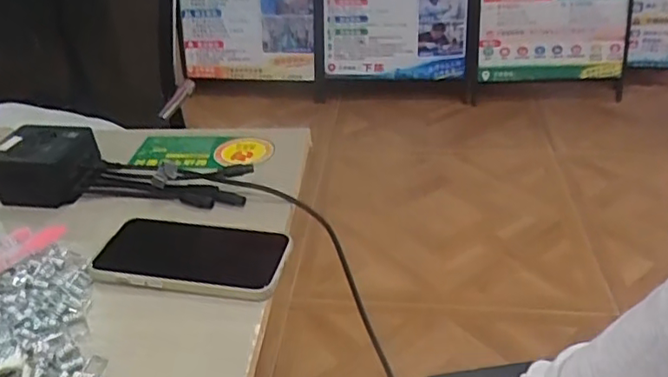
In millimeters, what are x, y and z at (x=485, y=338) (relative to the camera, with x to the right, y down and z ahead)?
(354, 350, 1409)

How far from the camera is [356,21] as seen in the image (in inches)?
97.12

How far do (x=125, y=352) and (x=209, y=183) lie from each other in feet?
0.63

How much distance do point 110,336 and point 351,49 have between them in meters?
2.20

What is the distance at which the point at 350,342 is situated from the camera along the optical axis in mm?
1360

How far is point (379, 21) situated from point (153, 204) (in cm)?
211.4

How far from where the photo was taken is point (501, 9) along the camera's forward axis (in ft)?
7.72

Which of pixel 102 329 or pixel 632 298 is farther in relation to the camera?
pixel 632 298

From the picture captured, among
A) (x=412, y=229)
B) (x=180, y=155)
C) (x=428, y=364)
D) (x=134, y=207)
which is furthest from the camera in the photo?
(x=412, y=229)

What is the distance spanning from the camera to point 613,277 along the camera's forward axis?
60.42 inches

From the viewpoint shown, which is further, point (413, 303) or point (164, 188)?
point (413, 303)

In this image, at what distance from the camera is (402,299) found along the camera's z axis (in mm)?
1457

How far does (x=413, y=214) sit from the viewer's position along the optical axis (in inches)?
66.69

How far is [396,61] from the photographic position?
2420mm

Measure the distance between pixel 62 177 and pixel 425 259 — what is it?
1140 mm

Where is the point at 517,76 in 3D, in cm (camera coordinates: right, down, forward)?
(71.7, -43.9, 235.1)

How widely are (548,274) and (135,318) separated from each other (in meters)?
1.30

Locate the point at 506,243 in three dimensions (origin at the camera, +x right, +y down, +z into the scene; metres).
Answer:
(0.447, 0.143, 1.562)

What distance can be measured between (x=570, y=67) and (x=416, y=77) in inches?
22.66

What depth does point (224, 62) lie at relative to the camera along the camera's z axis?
258.2 cm

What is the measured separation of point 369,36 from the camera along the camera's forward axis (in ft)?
8.09

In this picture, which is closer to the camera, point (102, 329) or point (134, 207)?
point (102, 329)

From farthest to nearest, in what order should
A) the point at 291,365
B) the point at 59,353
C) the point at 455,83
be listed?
the point at 455,83 → the point at 291,365 → the point at 59,353
